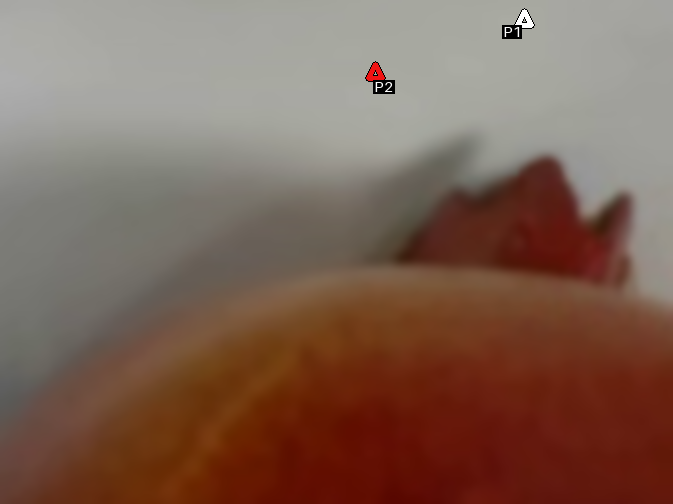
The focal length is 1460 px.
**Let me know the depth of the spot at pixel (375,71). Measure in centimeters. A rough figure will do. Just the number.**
10

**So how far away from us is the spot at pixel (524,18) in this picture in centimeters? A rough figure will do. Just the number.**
10

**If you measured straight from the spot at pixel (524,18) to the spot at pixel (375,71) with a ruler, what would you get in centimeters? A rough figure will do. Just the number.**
1

